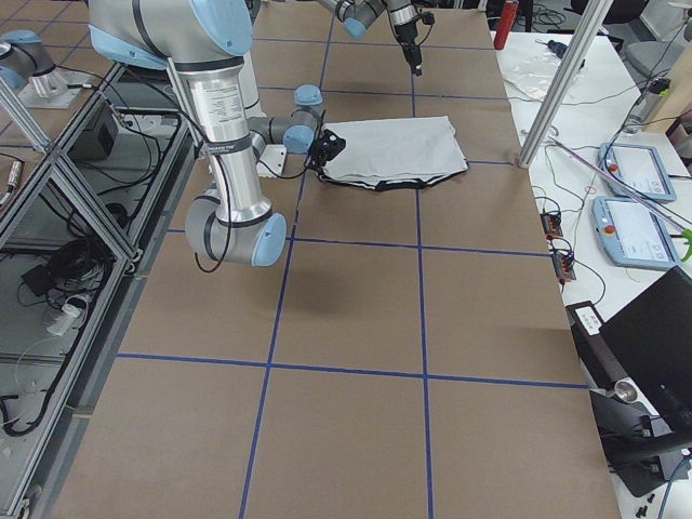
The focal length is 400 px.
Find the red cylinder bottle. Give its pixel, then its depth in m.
(507, 17), 1.976 m
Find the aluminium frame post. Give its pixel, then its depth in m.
(595, 17), 1.013 m
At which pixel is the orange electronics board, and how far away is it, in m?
(551, 226), 1.381 m
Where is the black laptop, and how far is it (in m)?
(651, 335), 0.870 m
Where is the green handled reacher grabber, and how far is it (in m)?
(599, 172), 1.538 m
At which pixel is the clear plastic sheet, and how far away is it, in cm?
(534, 74), 197.2 cm
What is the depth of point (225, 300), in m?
1.130
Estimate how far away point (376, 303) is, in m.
1.125
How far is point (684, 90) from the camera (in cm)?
155.7
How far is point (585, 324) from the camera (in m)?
1.126
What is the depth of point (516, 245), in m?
1.244
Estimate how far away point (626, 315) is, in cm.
92.9
